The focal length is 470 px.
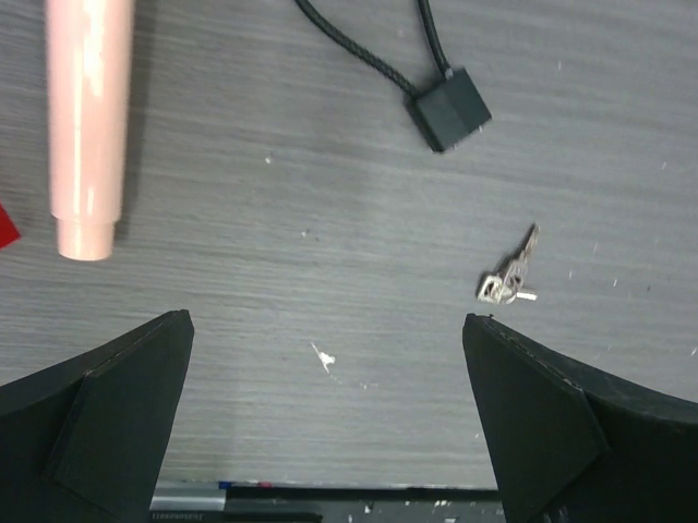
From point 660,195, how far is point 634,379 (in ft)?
0.45

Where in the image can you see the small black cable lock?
(450, 107)

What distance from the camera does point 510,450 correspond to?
0.363 ft

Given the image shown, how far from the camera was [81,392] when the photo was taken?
82 mm

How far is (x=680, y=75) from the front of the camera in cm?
27.7

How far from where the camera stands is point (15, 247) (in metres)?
0.24

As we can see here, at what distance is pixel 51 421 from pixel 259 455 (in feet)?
0.86

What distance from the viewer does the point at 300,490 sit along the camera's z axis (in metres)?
0.33

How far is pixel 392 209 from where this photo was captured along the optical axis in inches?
10.77

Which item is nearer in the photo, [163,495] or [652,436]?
[652,436]

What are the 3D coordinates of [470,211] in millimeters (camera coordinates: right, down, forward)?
(72, -29, 282)

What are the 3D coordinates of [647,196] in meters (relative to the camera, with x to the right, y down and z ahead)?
(0.187, -0.041, 0.299)

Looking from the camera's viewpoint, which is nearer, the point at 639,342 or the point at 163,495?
the point at 163,495

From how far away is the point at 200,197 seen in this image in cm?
25.3

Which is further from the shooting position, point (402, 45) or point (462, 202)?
point (462, 202)

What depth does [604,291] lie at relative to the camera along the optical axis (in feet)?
1.04

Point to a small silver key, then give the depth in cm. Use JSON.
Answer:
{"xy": [510, 274], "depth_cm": 29.8}

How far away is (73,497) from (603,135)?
1.001 feet

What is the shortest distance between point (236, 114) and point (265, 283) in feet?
0.31
